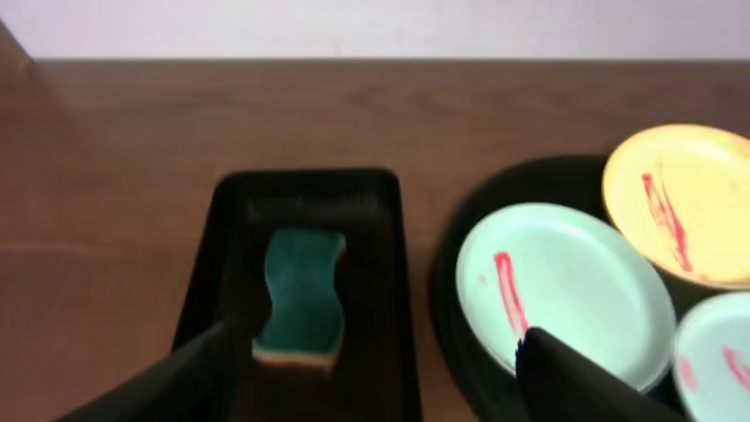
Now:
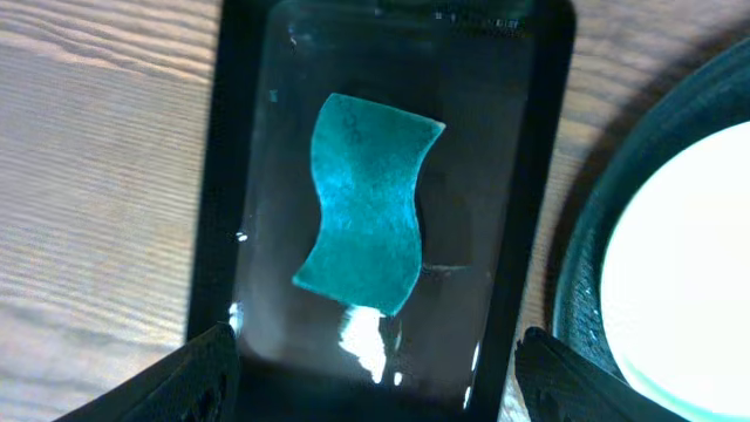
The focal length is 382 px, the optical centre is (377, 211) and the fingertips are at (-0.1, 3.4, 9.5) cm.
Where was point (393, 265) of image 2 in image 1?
[325, 321]
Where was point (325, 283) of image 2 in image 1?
[277, 341]
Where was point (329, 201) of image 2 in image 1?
[278, 290]
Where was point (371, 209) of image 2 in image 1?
[305, 290]
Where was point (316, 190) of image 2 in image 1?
[269, 290]
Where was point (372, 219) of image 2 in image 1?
[307, 295]
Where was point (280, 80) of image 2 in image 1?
[243, 239]
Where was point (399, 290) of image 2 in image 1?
[332, 336]
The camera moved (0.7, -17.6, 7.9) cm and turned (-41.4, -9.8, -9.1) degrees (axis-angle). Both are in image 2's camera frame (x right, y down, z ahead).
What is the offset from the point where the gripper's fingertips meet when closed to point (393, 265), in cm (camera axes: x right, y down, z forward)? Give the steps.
Same point in image 1: (325, 321)
Lens distortion: small
With the camera's turn undone = (325, 321) rotated by (41.4, 9.8, 9.1) degrees = (398, 26)
Disparity in y = 26 - 265 = -239 px
Pixels from centre = 26 - 211 = -185 px
Depth = (focal length · move down - pixels from centre · move ahead) / disparity = (382 · (-17.6) - (-185) · 7.9) / (-239) = (-6723.2 - (-1461.5)) / (-239) = -5261.7 / (-239) = 22.0 cm
Right of the camera = (x - centre x) · depth / focal length = (393 - 377) · 22.0 / 382 = 0.9 cm
Down from the camera = (y - centre y) · depth / focal length = (265 - 211) · 22.0 / 382 = 3.1 cm
From the fingertips = (right, down, depth) - fingertips = (0.9, 3.1, 22.0) - (-0.1, 3.4, 9.5) = (1.0, -0.3, 12.5) cm
Would closing now pinch that exact spot? no
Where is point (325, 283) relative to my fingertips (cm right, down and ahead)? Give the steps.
Same point in image 1: (277, 341)
Lens distortion: small
With the camera's turn undone = (277, 341) rotated by (41.4, 9.8, 9.1) degrees = (348, 40)
Disparity in y = 40 - 283 = -243 px
Pixels from centre = 40 - 211 = -171 px
Depth = (focal length · move down - pixels from centre · move ahead) / disparity = (382 · (-17.6) - (-171) · 7.9) / (-243) = (-6723.2 - (-1350.9)) / (-243) = -5372.3 / (-243) = 22.1 cm
Right of the camera = (x - centre x) · depth / focal length = (325 - 377) · 22.1 / 382 = -3.0 cm
Down from the camera = (y - centre y) · depth / focal length = (283 - 211) · 22.1 / 382 = 4.2 cm
From the fingertips = (right, down, depth) - fingertips = (-3.0, 4.2, 22.1) - (-0.1, 3.4, 9.5) = (-2.9, 0.8, 12.6) cm
Would closing now pinch that exact spot? no
